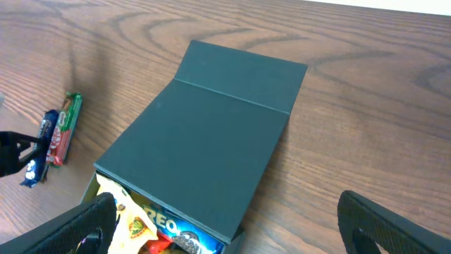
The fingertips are 0.22 meters off the work surface.
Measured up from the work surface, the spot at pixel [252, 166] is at 0.04 meters.
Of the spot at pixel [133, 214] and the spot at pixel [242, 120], the spot at pixel [133, 214] is higher.
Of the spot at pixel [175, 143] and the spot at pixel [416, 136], the spot at pixel [416, 136] is lower.
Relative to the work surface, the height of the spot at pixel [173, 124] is 0.04 meters.
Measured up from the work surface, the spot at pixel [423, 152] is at 0.00 meters.
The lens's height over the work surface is 0.32 meters.
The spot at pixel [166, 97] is 0.02 meters above the work surface.
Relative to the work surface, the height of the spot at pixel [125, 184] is 0.08 meters.
